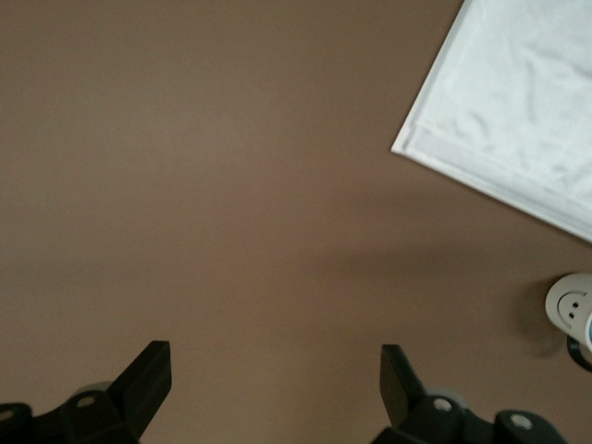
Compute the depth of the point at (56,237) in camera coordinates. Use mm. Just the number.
514
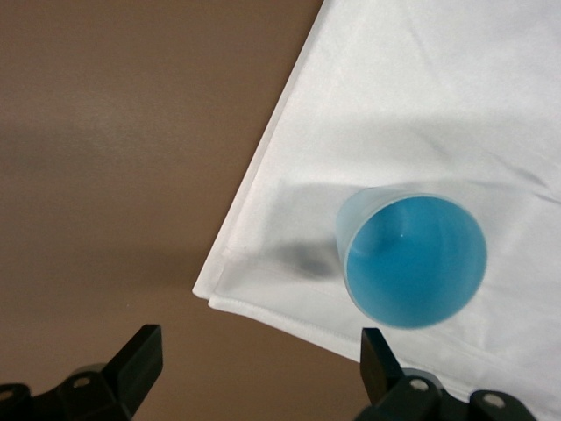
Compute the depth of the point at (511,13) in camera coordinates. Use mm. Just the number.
228
